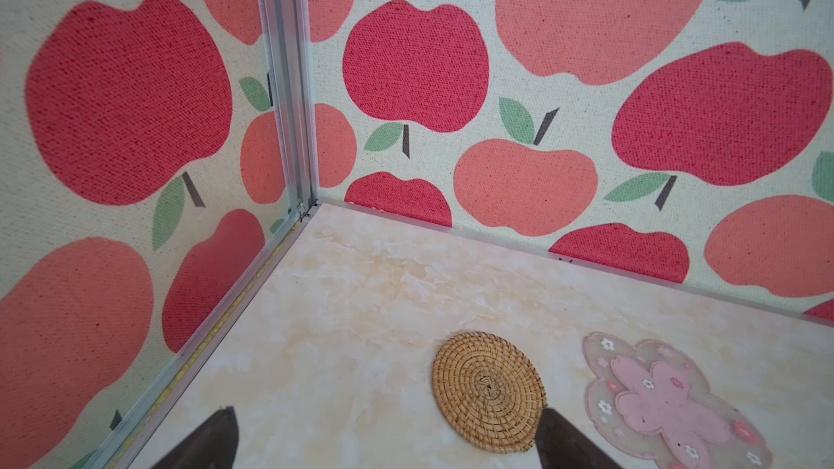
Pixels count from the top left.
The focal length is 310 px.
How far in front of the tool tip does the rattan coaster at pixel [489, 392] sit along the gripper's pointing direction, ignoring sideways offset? 13.9 cm
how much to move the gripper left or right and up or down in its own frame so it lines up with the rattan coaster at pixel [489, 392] 9.6 cm to the right, 15.8 cm down
